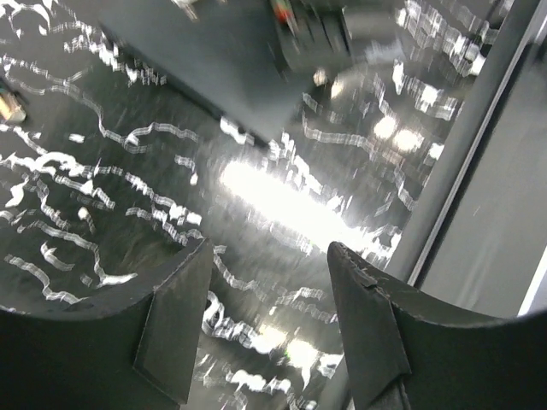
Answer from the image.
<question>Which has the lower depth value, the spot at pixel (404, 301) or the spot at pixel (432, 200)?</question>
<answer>the spot at pixel (404, 301)</answer>
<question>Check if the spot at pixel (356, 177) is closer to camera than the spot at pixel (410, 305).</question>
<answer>no</answer>
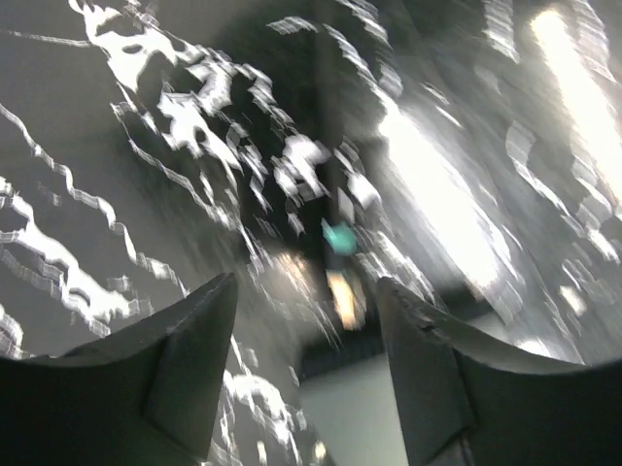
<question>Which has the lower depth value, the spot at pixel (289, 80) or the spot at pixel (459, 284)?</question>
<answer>the spot at pixel (289, 80)</answer>
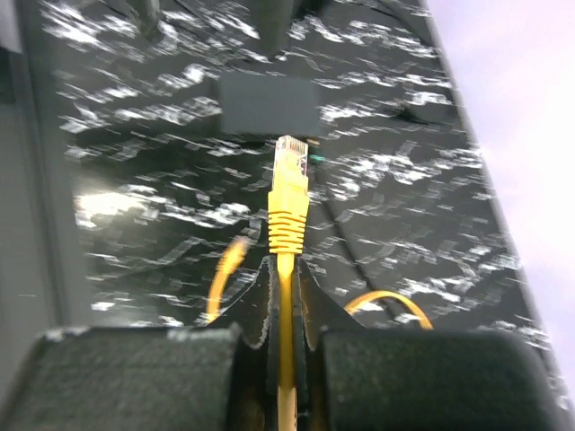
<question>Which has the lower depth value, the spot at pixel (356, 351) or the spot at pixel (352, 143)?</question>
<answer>the spot at pixel (356, 351)</answer>
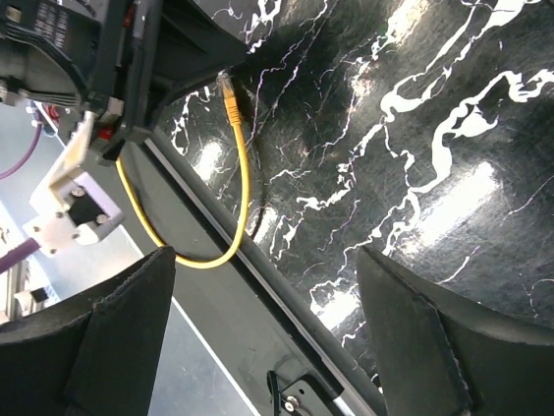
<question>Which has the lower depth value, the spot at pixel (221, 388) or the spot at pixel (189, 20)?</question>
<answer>the spot at pixel (189, 20)</answer>
